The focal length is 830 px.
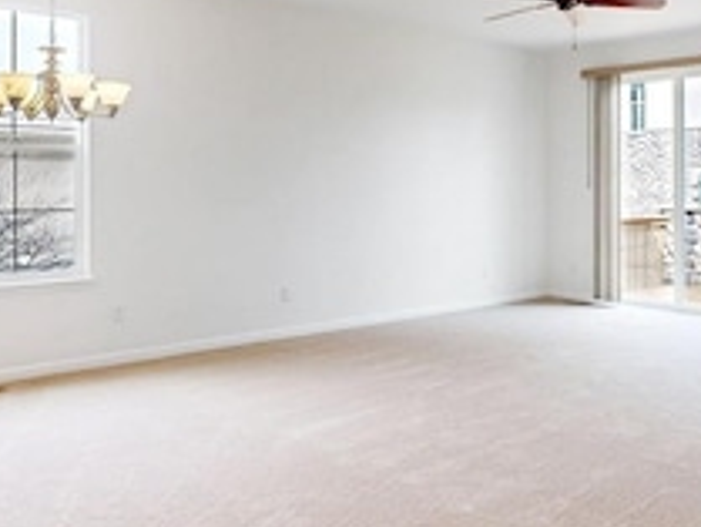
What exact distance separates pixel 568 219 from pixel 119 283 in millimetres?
4901

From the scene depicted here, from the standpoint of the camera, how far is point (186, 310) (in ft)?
20.3

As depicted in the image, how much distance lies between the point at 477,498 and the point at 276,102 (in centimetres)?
404

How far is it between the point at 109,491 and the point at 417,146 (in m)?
4.93

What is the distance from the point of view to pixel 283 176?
21.9ft

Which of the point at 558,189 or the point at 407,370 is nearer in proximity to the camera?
the point at 407,370

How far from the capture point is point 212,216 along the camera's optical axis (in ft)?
20.6

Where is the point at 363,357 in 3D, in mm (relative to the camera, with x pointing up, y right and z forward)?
(-638, 105, 5982)

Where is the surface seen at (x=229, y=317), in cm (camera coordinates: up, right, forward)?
(-38, -91, 644)

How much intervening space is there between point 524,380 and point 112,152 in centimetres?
312

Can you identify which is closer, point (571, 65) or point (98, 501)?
point (98, 501)

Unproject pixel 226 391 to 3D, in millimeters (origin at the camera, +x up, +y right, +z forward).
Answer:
(-731, -727, 5052)

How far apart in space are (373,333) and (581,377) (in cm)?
203

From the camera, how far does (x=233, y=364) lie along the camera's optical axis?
19.0ft

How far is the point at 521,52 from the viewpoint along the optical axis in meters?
8.55

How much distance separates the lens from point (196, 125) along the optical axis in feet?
20.0

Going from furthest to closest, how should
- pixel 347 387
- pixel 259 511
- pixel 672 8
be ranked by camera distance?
pixel 672 8
pixel 347 387
pixel 259 511

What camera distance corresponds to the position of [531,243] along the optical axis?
8.87m

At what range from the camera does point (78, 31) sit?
18.1 feet

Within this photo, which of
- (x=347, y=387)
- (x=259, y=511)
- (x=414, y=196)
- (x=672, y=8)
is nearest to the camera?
(x=259, y=511)

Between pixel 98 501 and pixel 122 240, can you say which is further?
pixel 122 240

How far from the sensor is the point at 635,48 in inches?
311

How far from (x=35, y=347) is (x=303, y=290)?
2.22 meters
